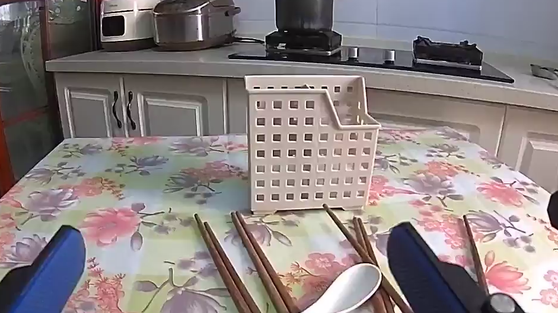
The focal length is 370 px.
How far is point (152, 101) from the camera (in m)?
1.140
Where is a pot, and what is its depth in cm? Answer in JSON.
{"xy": [302, 0], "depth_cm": 106.0}
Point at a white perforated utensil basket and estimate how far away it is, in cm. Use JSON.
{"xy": [310, 145], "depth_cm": 38.8}
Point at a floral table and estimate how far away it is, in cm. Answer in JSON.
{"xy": [96, 210], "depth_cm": 42.4}
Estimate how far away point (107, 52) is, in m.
1.377
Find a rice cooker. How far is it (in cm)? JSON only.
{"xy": [194, 21], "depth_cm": 124.2}
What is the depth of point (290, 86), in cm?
44.8
